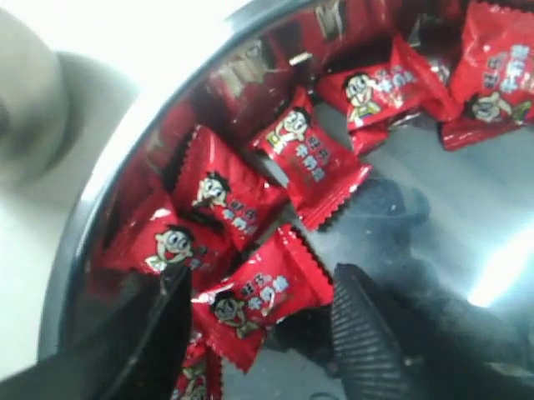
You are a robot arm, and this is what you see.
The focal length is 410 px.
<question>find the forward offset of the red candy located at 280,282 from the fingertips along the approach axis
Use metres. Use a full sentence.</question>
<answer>Ignoring sideways offset, the red candy located at 280,282 is ahead of the fingertips along the gripper's axis by 0.010 m.</answer>
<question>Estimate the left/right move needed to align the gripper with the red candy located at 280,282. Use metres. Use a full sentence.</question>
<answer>Compared with the fingertips, the red candy located at 280,282 sits off to the side by 0.005 m to the right.</answer>
